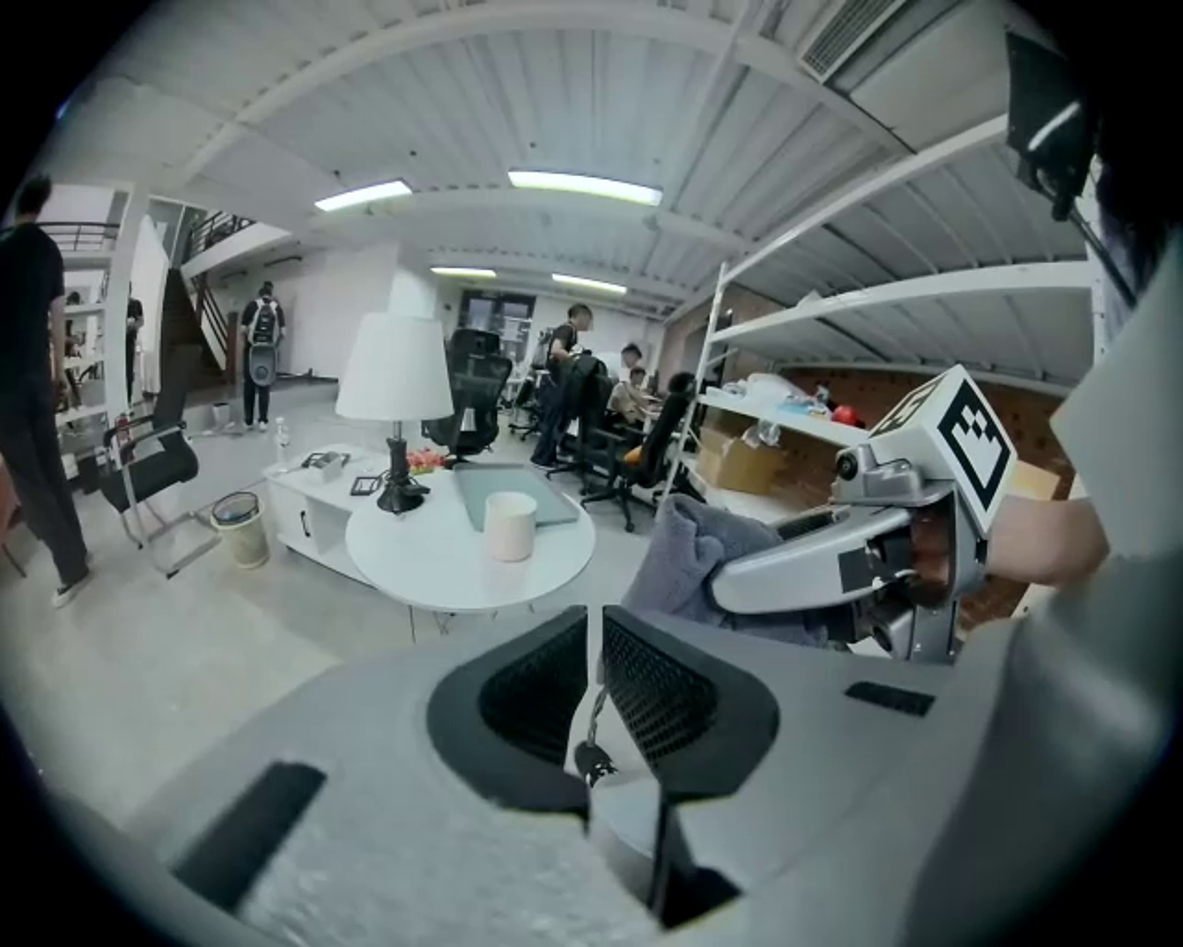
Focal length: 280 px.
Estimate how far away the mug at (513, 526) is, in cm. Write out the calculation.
Actual size ≈ 7.9 cm
Edge pixels: (485, 525), (535, 528)
Size in pixels = √((535 − 485)² + (528 − 525)²) = 50 px
Distance from the camera = focal length × actual size ÷ size in pixels = 280 × 7.9 ÷ 50 = 44.2 cm
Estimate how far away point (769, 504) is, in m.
1.176
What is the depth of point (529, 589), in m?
0.384
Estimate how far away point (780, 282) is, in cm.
126.1
